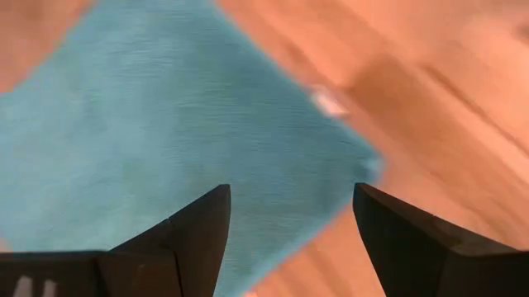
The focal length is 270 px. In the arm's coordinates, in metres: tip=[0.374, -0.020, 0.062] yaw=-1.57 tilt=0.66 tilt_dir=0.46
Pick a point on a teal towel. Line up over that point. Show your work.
Teal towel: pixel (159, 114)
Going straight down, the gripper lands at: (320, 201)
Offset right in the image ≈ -0.127 m
Offset up in the image ≈ 0.071 m
Image right, in the arm's axes = (cos(yaw), sin(yaw)) = (cos(-1.57), sin(-1.57)) = (0.001, -1.000)
Image up, in the arm's axes = (-sin(yaw), cos(yaw)) = (1.000, 0.001)
Move = offset right × image right + offset up × image up = -0.127 × (0.001, -1.000) + 0.071 × (1.000, 0.001) = (0.071, 0.127) m
Target = tip + move = (0.374, -0.020) + (0.071, 0.127) = (0.445, 0.107) m
Length of the move = √(0.071² + 0.127²) = 0.145 m
Lined up already (within 0.02 m)? 0.145 ≥ 0.02, so no
